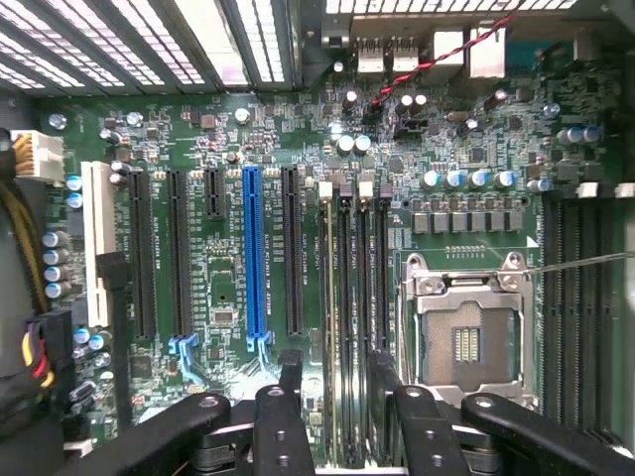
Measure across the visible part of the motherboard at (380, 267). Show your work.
True size: about 29.1 cm
Opposite edges: (52, 284), (580, 257)
Apparent size = sqrt((580 - 52)^2 + (284 - 257)^2) = 529 px
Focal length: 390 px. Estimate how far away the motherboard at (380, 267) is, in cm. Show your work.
Distance from the camera = focal length * true size / apparent size = 390 * 29.1 / 529 = 21.5 cm
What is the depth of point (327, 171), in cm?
21.6
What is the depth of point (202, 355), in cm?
21.8
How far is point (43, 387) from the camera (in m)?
0.17
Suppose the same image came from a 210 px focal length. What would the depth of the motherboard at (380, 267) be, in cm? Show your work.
Distance from the camera = focal length * true size / apparent size = 210 * 29.1 / 529 = 11.6 cm
